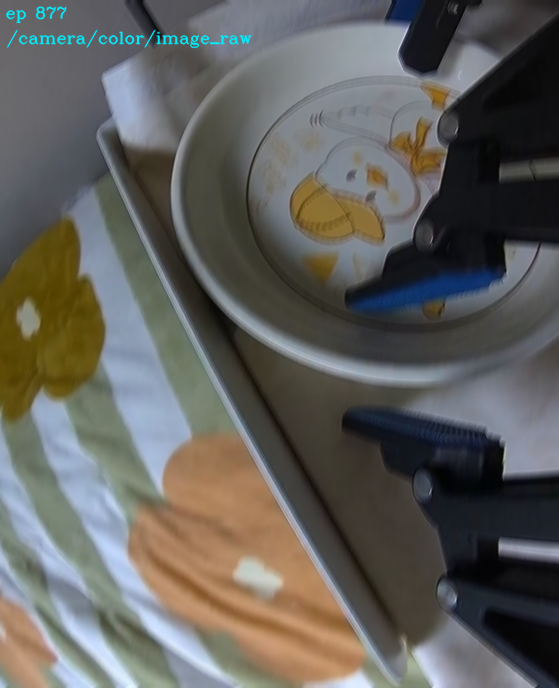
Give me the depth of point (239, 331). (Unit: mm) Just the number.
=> 147
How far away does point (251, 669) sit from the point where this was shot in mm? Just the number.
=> 288
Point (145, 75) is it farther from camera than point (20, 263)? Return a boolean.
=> false
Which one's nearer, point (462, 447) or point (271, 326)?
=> point (462, 447)
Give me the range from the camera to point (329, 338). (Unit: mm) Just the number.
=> 123
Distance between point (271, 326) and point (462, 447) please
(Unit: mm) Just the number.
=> 72
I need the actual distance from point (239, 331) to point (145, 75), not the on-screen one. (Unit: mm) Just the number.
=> 135
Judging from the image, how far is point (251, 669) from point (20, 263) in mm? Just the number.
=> 633
